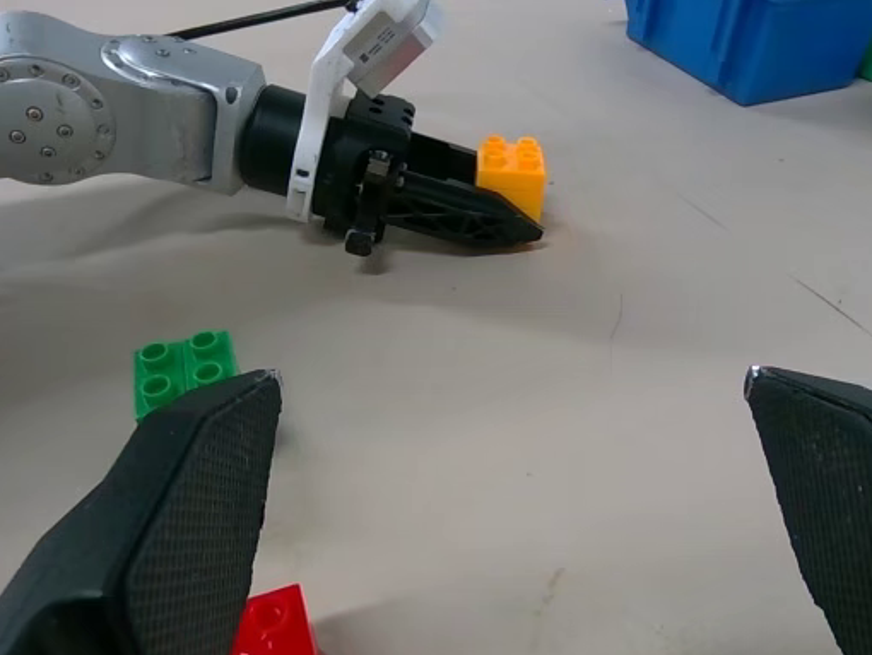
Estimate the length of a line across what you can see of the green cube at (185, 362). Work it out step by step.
Physical span ≈ 3.5 cm
Endpoints: (133, 387), (230, 341)
Span in pixels = √((230 − 133)² + (387 − 341)²) = 107 px
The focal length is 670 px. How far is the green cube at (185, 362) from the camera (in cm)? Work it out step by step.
Distance from the camera = focal length × physical span ÷ span in pixels = 670 × 3.5 ÷ 107 = 21.9 cm
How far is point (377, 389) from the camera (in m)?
0.25
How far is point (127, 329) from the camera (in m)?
0.28
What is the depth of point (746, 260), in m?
0.31
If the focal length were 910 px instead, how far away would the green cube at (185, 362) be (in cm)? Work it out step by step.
Distance from the camera = focal length × physical span ÷ span in pixels = 910 × 3.5 ÷ 107 = 29.8 cm
